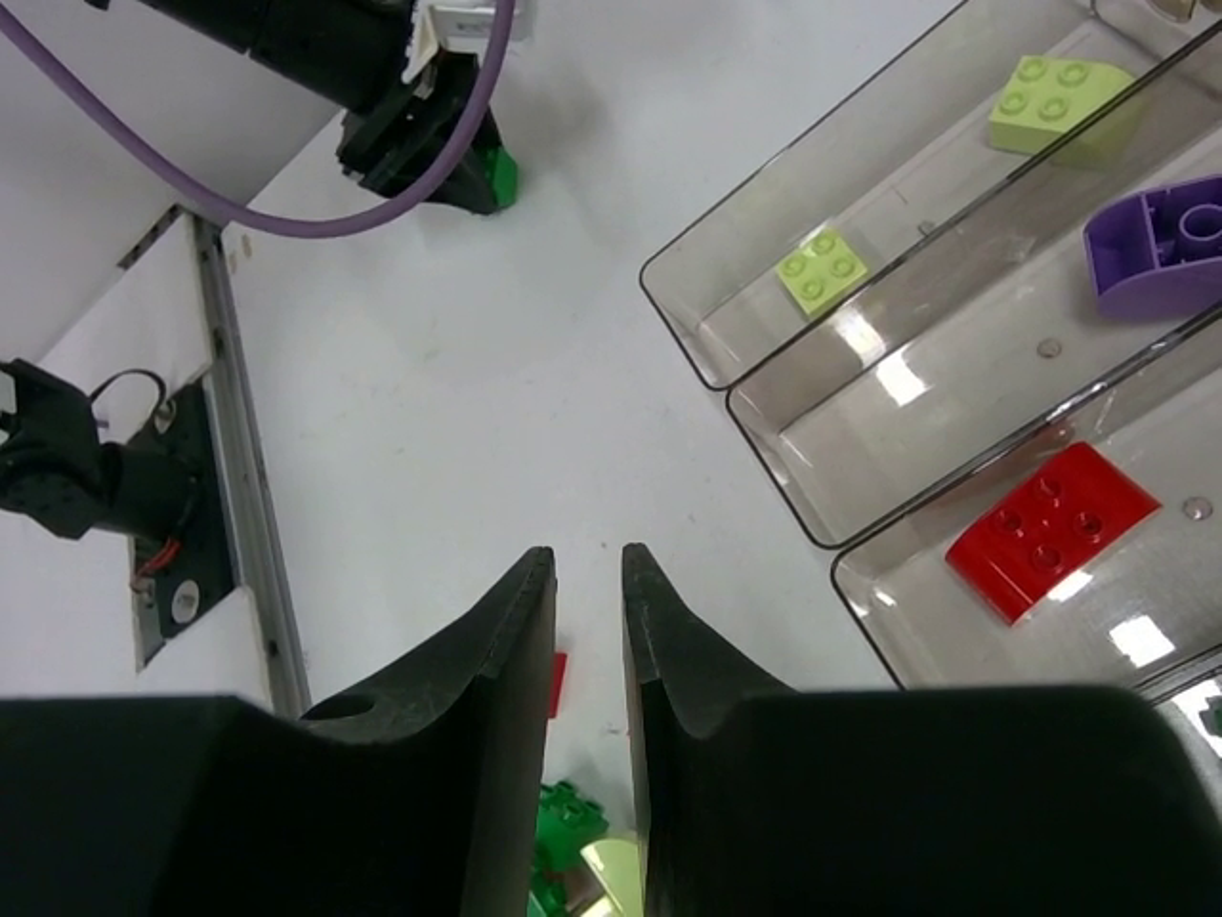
Q: Suppose the small red lego at <1079, 505> is to be moved into the green lego at <825, 268>'s column of the photo. Is the needed shift toward the left?
1: no 2: yes
A: 2
Q: If the small red lego at <1079, 505> and the green lego at <825, 268> were packed into a tray keeping their left-to-right order from the photo, which end would the small red lego at <1079, 505> go in, right or left?
1: left 2: right
A: 2
